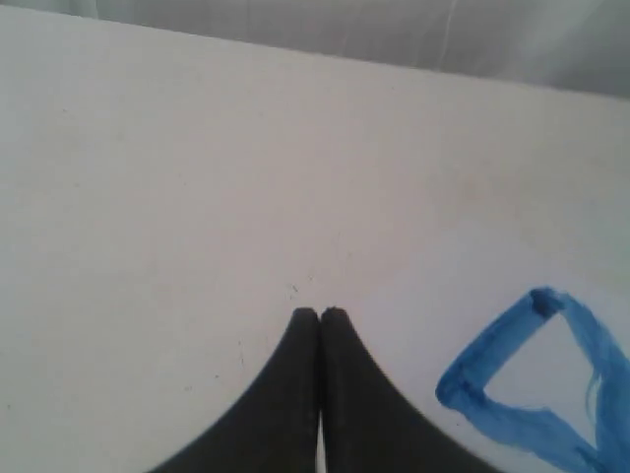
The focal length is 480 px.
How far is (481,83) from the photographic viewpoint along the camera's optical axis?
70.2 centimetres

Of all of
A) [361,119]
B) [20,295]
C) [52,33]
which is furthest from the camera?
[52,33]

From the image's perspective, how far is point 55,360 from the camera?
0.948ft

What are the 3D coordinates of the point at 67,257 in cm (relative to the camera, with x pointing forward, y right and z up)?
(35.2, -17.7, -3.1)

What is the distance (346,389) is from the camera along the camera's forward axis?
0.264 feet

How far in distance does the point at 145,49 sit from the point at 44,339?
480mm

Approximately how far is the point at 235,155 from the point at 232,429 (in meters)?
0.428

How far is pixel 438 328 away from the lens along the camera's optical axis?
1.104 feet

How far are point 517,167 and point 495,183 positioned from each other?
0.166 ft

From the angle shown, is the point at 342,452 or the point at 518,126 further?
the point at 518,126

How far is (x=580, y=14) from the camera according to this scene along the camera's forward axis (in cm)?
67.9

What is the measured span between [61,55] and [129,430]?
529 millimetres

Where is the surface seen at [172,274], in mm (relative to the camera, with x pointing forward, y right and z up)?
(350, -102, -43)

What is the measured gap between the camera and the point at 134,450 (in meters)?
0.254

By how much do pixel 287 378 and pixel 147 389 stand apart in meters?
0.229

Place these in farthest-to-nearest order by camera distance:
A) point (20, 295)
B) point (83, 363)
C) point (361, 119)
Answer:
point (361, 119) → point (20, 295) → point (83, 363)

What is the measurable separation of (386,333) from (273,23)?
22.64 inches

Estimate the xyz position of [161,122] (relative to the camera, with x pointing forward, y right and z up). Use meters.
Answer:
(0.517, -0.162, 0.097)

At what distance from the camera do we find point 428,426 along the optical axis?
72mm

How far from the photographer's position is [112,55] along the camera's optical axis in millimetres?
640

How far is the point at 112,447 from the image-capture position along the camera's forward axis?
25.4 cm

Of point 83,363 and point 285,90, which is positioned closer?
point 83,363

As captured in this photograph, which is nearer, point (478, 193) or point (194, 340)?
point (194, 340)
